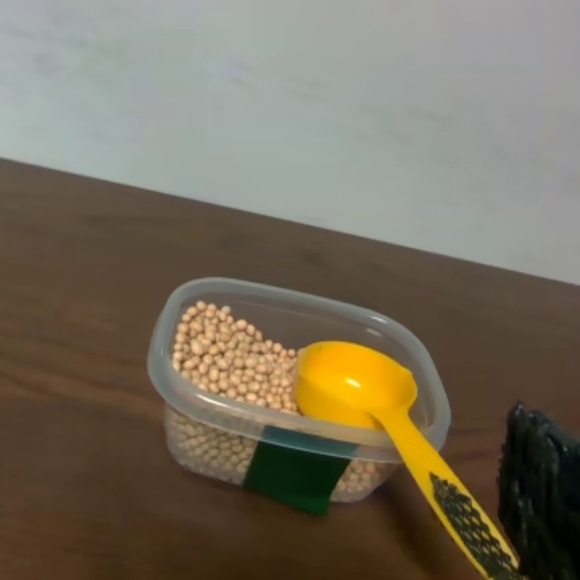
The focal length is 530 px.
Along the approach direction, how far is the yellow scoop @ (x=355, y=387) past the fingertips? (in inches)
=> 7 in
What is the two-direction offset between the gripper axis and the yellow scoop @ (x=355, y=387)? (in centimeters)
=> right: 7 cm, down: 10 cm
